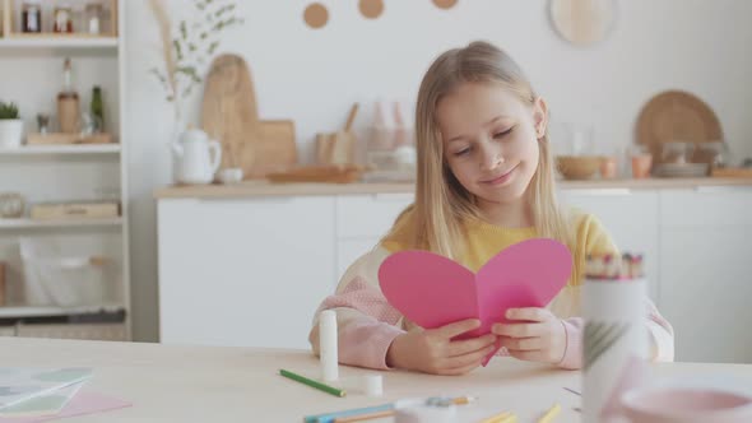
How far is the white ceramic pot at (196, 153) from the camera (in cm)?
372.9
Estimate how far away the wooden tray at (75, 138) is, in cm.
388.3
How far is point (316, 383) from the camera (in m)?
1.346
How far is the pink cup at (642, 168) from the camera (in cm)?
400.0
